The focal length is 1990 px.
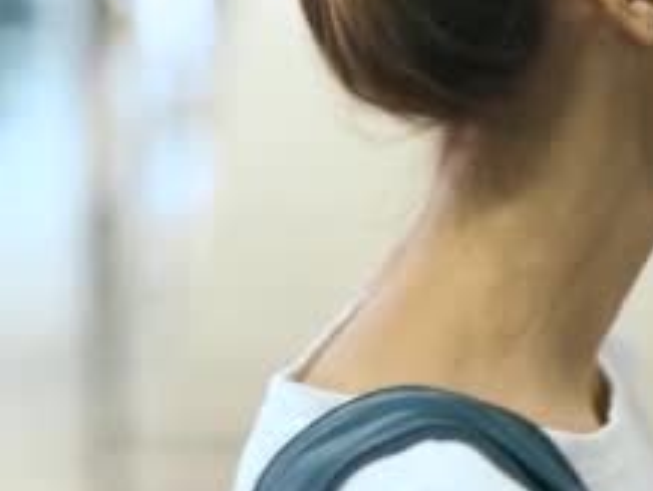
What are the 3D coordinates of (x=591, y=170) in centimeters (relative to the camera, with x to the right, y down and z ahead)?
(14, -4, 108)

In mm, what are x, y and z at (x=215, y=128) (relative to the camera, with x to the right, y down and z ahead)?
(-372, -396, 6817)

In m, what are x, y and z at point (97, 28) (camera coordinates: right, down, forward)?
(-0.79, -0.75, 7.08)

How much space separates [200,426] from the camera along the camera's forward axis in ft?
19.5

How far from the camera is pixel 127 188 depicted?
8963mm

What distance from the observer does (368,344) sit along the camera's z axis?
3.49ft

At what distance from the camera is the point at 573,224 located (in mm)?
1087

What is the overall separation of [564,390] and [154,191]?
13.7 metres

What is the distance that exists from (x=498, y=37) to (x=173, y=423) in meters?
4.99

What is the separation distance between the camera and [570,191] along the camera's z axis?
108 cm

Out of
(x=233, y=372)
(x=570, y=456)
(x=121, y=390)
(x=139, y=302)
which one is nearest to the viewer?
(x=570, y=456)

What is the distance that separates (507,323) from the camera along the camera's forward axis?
1062 millimetres

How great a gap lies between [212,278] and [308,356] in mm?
5098

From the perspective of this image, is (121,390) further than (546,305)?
Yes

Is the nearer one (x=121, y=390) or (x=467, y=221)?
(x=467, y=221)

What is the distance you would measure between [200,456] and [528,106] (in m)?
4.96

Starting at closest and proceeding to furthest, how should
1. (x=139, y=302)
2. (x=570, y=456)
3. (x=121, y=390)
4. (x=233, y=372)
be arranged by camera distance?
(x=570, y=456) → (x=233, y=372) → (x=121, y=390) → (x=139, y=302)

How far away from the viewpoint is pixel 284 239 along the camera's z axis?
623 cm

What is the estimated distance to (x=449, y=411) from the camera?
955mm

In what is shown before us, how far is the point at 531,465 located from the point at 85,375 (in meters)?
8.28

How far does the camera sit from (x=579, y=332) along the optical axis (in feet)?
3.63

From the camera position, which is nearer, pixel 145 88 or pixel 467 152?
pixel 467 152

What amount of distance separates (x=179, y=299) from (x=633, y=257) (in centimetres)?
562
